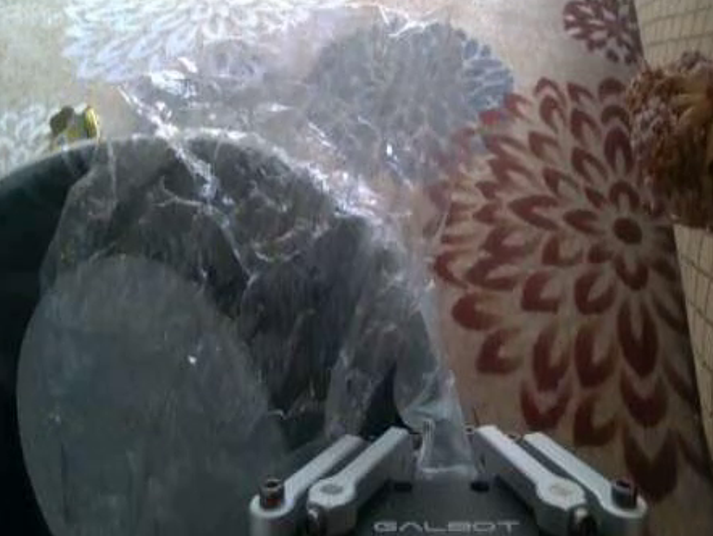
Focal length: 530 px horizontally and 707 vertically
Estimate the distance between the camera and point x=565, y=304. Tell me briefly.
I'd say 63.0 cm.
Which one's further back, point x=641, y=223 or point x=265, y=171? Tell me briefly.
Point x=641, y=223 is farther.
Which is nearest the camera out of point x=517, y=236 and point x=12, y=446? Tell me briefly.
Point x=12, y=446 sits closer.
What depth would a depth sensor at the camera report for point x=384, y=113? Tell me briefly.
The camera is 85.5 cm from point x=384, y=113.
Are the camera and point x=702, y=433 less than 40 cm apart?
no
